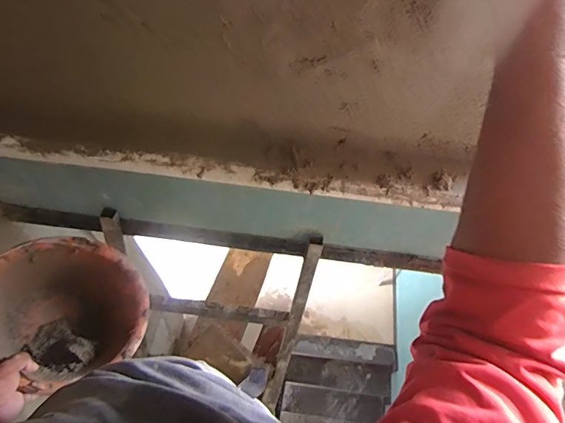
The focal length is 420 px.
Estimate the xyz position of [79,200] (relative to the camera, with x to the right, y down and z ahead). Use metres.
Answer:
(-0.515, -0.028, 1.052)

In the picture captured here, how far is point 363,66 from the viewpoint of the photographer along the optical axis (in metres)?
0.504

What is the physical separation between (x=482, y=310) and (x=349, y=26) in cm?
31.4

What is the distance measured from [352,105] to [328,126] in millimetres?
55

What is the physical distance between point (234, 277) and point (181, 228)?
0.573 meters

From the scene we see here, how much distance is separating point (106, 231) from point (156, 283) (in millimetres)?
1433

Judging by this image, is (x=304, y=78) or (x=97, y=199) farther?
(x=97, y=199)

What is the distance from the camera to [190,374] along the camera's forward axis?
0.441 metres

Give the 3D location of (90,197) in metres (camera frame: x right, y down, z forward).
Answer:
(-0.482, -0.035, 1.044)

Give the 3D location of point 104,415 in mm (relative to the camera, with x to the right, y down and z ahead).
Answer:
(-151, 174, 353)

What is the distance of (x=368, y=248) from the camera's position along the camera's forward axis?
1097 millimetres

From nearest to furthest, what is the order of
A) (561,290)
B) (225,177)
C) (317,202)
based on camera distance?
(561,290), (225,177), (317,202)

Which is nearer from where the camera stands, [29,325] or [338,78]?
[338,78]

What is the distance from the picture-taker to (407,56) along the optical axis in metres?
0.483

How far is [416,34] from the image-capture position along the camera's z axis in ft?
1.484

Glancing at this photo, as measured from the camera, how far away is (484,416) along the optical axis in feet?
0.855

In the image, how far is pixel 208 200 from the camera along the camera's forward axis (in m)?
0.991

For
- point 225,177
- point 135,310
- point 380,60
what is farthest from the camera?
point 135,310

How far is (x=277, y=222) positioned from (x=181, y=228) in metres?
0.258

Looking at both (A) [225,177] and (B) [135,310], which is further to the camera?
(B) [135,310]

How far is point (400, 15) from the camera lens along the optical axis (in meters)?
0.433

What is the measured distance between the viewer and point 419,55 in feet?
1.573

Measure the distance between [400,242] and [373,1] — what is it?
0.751 metres
